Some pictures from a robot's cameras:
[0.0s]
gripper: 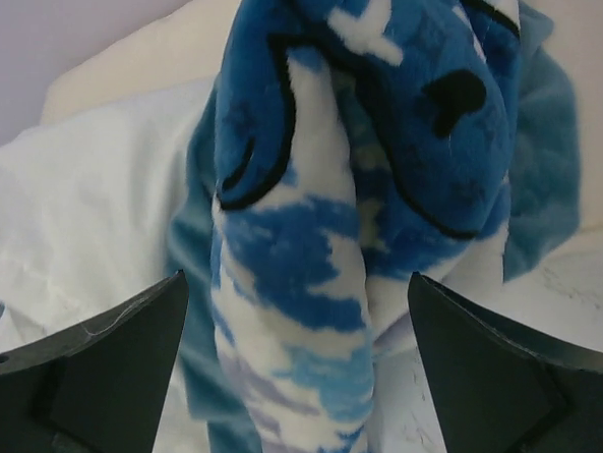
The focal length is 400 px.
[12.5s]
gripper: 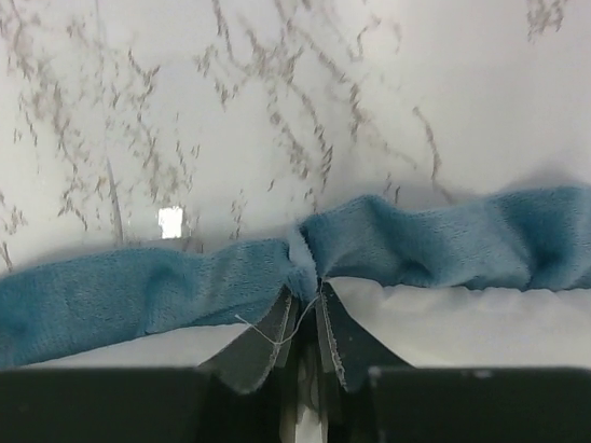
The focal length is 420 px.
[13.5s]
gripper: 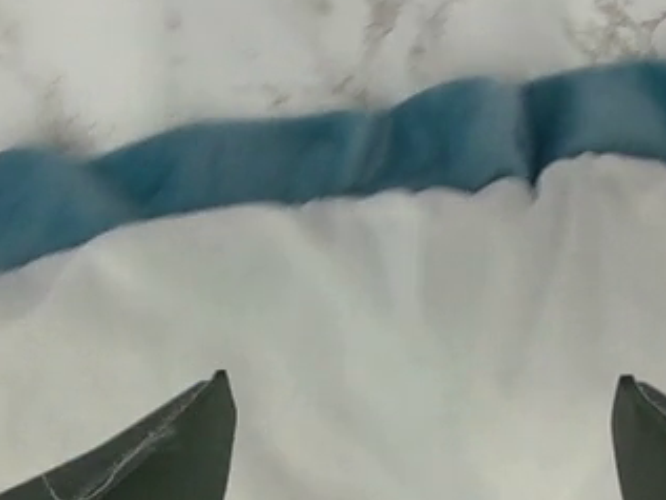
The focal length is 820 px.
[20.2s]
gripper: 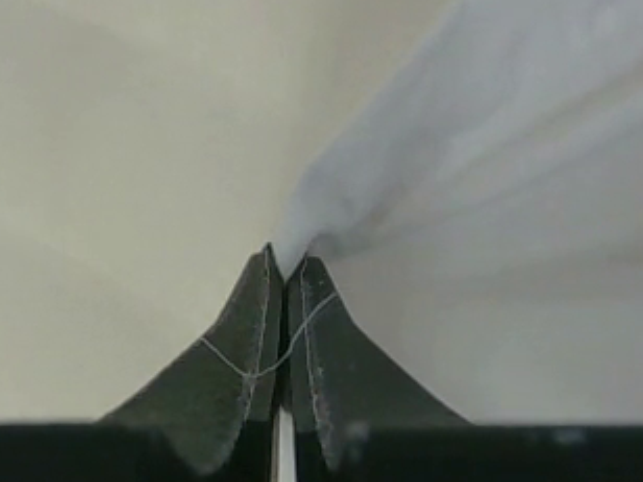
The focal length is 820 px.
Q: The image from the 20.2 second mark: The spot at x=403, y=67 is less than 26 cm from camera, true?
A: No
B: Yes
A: B
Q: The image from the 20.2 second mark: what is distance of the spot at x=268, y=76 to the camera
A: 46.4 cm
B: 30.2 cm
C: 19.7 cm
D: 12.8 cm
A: C
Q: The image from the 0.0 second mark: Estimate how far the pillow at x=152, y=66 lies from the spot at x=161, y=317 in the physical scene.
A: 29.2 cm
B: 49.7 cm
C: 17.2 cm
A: A
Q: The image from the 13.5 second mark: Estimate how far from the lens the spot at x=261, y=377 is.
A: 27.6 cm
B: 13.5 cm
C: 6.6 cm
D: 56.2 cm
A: A
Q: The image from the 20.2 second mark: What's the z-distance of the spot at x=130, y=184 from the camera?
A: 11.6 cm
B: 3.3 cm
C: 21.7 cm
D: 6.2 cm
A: C
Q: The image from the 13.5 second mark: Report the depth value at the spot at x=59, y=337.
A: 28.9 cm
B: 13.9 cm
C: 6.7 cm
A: A
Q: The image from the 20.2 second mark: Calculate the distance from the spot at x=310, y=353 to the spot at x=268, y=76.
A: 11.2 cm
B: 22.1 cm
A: A
